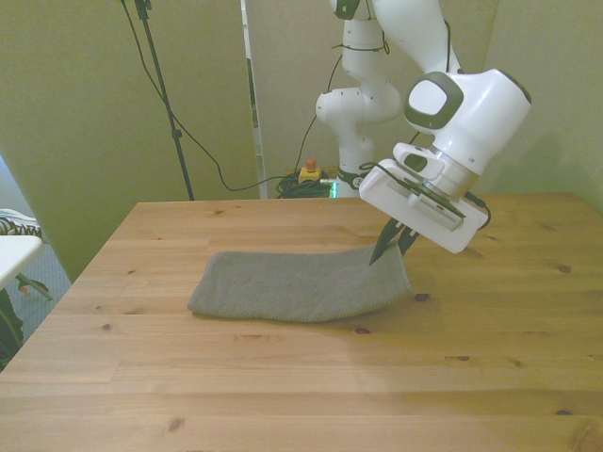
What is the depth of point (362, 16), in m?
0.83
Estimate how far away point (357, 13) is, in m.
0.82
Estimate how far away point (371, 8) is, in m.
0.81
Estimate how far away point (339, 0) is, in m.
0.79
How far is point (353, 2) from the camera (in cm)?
77.8
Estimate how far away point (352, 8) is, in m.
0.80
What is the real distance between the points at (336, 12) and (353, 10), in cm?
3.9
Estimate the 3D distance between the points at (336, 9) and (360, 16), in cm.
5.7
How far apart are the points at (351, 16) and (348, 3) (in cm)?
4.4
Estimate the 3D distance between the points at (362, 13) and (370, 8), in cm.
2.1
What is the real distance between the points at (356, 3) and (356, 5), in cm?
0.4
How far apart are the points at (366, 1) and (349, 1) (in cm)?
3.6
